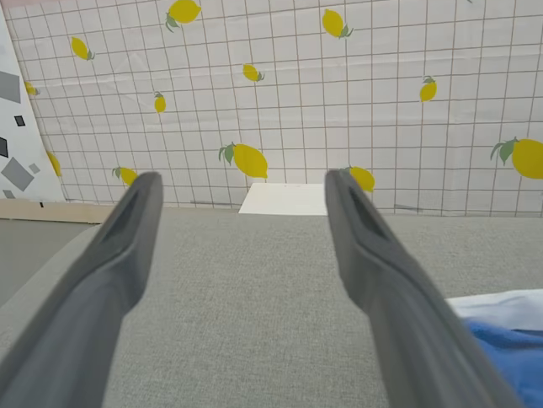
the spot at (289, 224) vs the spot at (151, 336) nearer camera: The spot at (151, 336).
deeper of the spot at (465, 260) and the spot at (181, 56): The spot at (181, 56).
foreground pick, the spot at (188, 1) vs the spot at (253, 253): The spot at (253, 253).
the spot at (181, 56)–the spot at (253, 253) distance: 638 mm.
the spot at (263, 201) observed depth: 947 mm.
